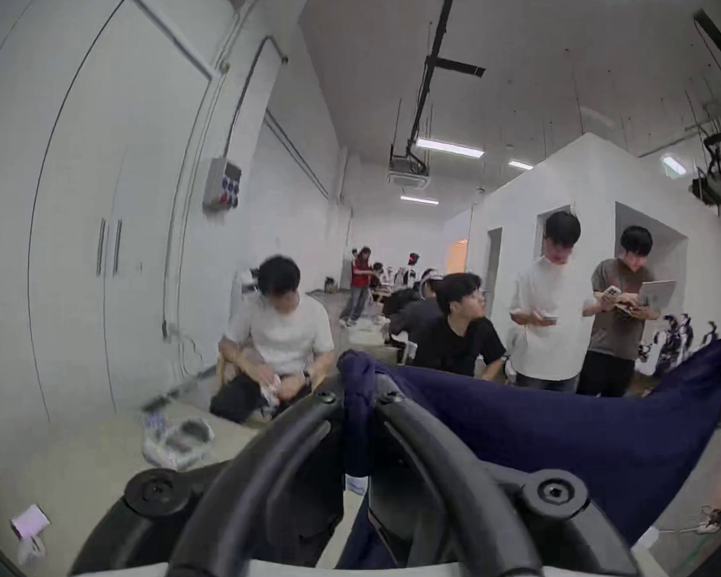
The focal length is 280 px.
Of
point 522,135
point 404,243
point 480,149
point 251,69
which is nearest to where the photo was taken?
point 251,69

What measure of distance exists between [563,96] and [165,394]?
308.06 inches

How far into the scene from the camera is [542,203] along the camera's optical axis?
3.232m

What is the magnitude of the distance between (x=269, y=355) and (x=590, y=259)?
3053 millimetres

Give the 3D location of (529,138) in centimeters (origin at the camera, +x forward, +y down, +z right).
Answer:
(598.4, -408.0, 475.1)

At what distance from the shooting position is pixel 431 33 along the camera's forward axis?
10.676 ft

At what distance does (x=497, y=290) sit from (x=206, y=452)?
4.878 meters

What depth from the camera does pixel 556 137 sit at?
5.439 meters

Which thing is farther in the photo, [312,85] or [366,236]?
[366,236]

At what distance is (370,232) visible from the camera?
28.590ft

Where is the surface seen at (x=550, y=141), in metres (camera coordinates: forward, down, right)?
(5.687, -3.948, 5.277)

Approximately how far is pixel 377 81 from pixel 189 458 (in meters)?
6.927

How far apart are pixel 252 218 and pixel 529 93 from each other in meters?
6.234

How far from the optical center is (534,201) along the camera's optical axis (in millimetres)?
3472

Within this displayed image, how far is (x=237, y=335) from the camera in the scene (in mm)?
1330

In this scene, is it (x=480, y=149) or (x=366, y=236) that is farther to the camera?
(x=366, y=236)

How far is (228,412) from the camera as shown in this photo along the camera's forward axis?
1.121m

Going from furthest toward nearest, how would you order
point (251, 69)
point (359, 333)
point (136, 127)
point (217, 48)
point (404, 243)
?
point (404, 243), point (359, 333), point (251, 69), point (217, 48), point (136, 127)

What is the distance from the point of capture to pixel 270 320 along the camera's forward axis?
1.362 metres

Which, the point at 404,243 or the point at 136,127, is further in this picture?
the point at 404,243

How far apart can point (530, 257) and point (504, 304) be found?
96.9 centimetres

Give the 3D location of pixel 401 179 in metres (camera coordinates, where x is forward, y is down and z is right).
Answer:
(6.194, -2.595, 0.987)

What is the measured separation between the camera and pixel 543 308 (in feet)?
4.351
